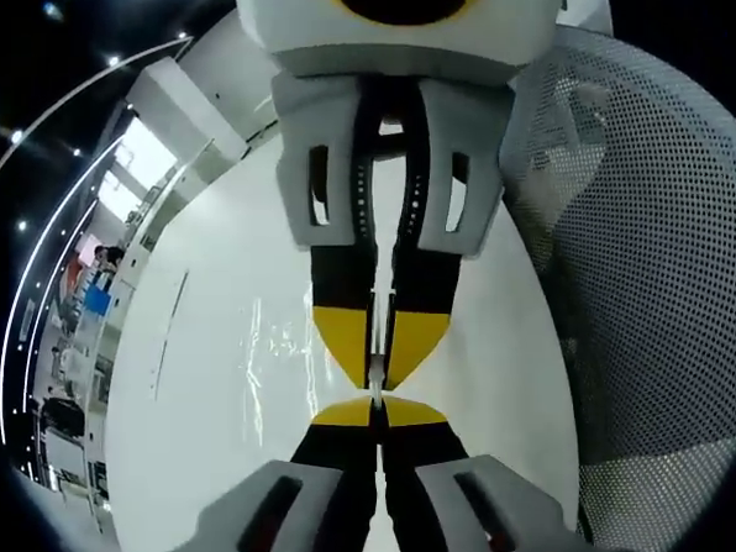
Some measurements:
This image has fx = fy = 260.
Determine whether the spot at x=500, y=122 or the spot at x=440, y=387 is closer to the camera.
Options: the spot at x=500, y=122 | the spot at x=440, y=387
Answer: the spot at x=500, y=122
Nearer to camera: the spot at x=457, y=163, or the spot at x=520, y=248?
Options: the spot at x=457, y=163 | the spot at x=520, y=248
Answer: the spot at x=457, y=163
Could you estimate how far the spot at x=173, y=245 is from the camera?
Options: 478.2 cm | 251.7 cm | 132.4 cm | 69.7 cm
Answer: 69.7 cm
